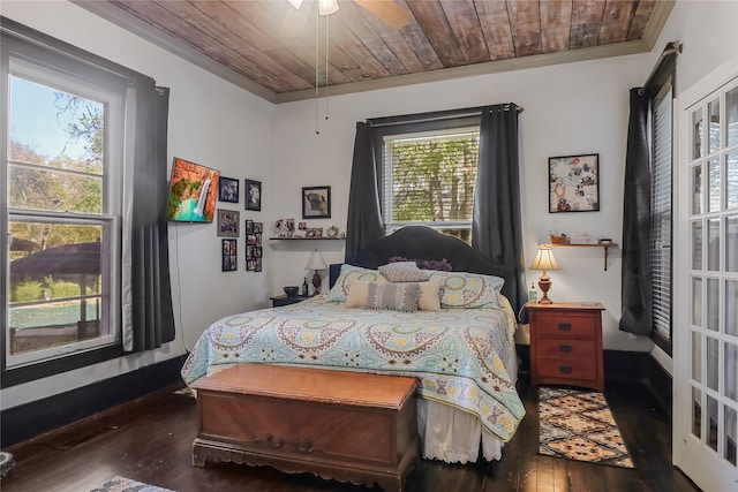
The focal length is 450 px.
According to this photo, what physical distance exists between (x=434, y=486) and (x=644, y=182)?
9.87ft

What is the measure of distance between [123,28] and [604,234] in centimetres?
435

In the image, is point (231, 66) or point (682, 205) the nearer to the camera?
point (682, 205)

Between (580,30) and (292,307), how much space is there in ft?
10.8

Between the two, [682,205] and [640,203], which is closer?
[682,205]

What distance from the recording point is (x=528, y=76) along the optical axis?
428cm

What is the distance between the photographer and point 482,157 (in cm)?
427

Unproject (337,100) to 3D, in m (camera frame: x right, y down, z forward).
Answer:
(-0.36, -1.64, 5.02)

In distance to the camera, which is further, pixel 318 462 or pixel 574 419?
pixel 574 419

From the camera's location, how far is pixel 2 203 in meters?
2.64

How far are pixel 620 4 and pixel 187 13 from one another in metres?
3.21

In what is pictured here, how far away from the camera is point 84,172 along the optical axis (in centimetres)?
321

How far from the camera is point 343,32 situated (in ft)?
12.1

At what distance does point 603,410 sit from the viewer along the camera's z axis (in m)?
3.19

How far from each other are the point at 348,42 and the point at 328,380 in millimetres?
2886

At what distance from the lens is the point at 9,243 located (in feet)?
8.91

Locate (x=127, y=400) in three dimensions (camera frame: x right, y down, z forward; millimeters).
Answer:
(-1870, 1196, 3449)

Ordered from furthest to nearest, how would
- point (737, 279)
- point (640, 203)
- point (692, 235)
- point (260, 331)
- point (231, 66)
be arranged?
point (231, 66) > point (640, 203) > point (260, 331) > point (692, 235) > point (737, 279)

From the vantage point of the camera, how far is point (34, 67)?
2.84 metres

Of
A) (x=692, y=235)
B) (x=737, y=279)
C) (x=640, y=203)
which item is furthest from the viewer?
(x=640, y=203)

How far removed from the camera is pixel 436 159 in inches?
182

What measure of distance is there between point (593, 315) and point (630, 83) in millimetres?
2099

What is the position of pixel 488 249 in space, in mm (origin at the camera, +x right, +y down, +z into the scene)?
(1129, 33, 4215)
